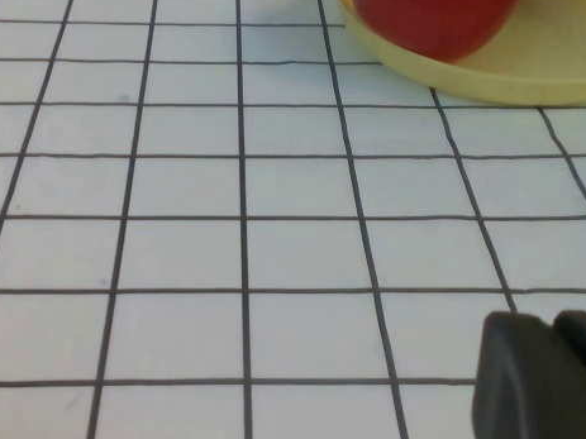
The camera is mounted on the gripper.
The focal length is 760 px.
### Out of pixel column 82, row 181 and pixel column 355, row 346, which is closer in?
pixel column 355, row 346

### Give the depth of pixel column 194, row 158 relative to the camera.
roughly 34 cm

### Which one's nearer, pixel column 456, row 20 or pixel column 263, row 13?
pixel column 456, row 20

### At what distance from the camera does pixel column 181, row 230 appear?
roughly 31 cm

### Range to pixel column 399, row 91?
roughly 38 cm

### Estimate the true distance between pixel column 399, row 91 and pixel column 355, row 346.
roughly 16 cm

